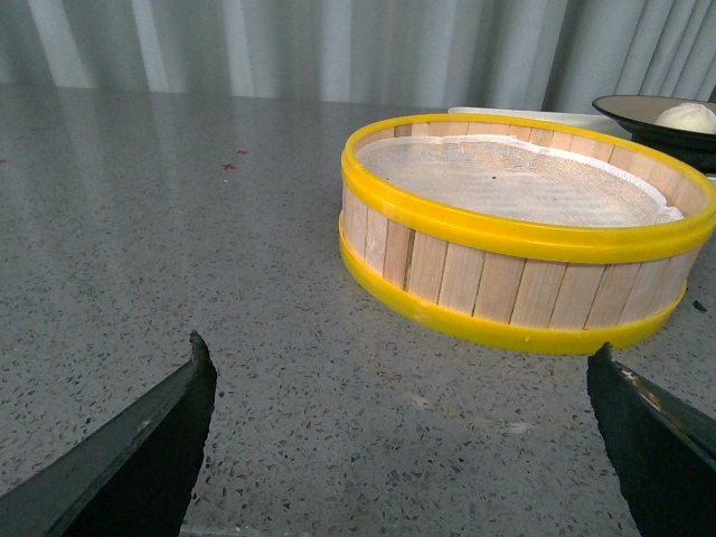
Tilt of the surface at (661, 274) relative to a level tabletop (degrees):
89
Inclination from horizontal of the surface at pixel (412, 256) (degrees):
89
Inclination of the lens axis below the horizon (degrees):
31
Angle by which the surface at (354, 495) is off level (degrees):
0
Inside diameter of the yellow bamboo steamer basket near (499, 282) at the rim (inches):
8.5
